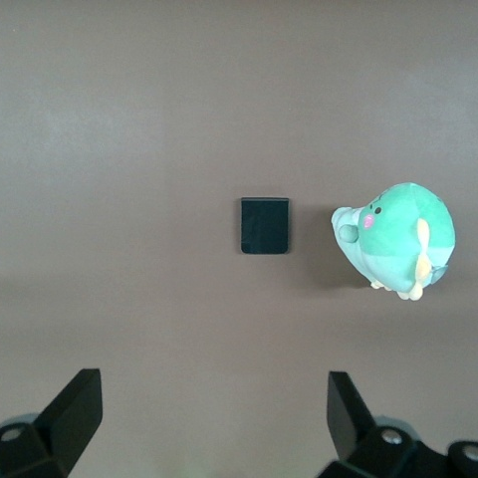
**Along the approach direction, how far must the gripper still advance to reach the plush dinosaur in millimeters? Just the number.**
256

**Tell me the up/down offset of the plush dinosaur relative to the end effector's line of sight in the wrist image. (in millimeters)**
up 31

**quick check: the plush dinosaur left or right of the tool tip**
right

